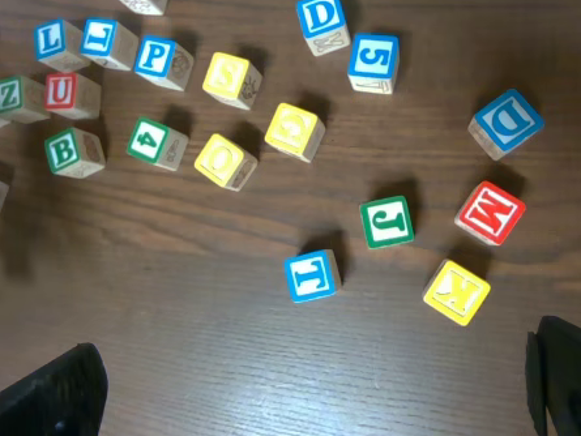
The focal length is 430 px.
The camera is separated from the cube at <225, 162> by 0.304m.
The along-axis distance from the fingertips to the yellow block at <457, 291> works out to 0.145m.
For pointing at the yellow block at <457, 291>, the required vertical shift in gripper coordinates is down.
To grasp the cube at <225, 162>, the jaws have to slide left.
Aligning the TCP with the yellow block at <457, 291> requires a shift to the right.
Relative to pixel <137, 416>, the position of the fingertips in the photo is higher.
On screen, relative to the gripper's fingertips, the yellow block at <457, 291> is higher.
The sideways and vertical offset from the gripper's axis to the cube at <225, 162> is 0.058m to the left and 0.024m down.
